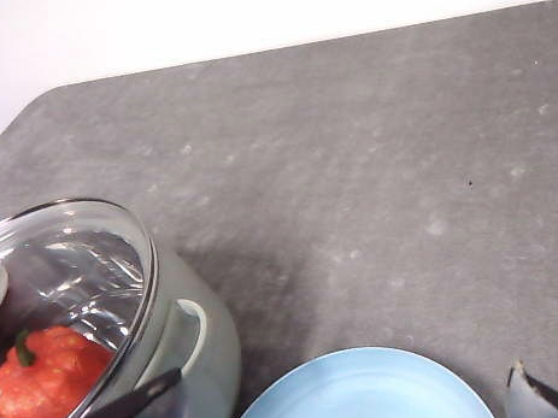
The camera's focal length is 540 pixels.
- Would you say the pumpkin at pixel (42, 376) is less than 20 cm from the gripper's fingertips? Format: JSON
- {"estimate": false}
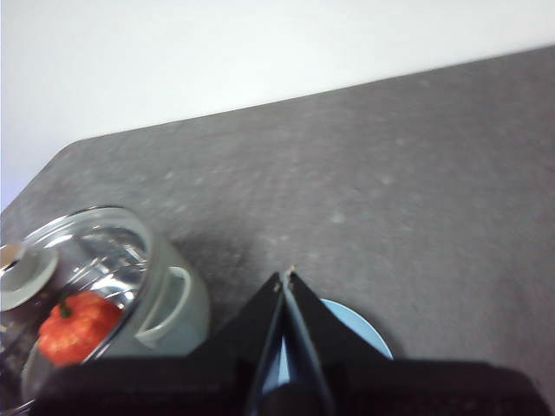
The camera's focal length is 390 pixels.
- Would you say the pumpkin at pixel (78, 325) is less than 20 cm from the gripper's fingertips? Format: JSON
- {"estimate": false}
